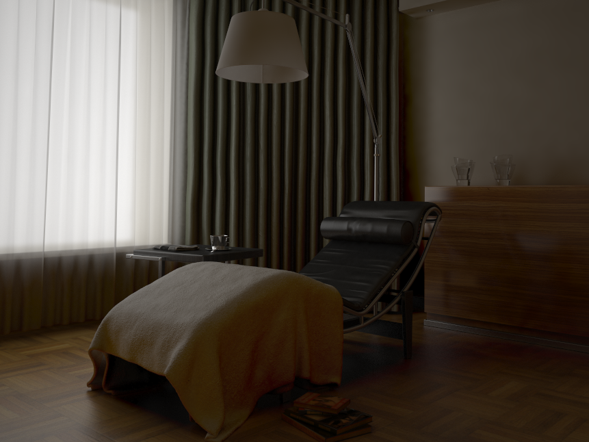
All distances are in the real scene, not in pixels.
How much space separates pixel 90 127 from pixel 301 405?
2383 mm

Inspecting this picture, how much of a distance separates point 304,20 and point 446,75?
110cm

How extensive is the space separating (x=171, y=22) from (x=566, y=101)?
8.91 ft

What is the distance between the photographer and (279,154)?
4.28 metres

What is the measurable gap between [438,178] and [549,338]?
4.52ft

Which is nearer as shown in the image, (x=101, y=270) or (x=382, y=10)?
(x=101, y=270)

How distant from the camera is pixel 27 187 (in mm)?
3539

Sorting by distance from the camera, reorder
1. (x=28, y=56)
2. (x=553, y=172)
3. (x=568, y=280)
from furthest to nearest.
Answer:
(x=553, y=172) > (x=28, y=56) > (x=568, y=280)

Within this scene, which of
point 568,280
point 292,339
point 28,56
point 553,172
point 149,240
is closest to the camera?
point 292,339

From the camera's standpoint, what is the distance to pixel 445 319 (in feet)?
12.6

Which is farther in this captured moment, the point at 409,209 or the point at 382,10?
the point at 382,10

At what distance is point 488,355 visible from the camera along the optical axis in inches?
126

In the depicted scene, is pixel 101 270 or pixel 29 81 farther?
pixel 101 270

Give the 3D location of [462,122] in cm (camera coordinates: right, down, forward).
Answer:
(118, -69, 417)

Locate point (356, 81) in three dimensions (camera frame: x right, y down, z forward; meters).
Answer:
(0.44, -1.01, 4.28)

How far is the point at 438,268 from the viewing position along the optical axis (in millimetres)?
3842

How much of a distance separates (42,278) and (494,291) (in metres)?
2.66

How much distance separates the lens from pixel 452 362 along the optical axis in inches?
120

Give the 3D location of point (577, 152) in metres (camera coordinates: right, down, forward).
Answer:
(1.75, -0.42, 3.64)

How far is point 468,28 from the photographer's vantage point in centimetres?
411

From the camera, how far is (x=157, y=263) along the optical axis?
4.20 metres

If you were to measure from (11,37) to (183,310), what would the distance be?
2144 mm

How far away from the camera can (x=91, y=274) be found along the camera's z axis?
3.89m
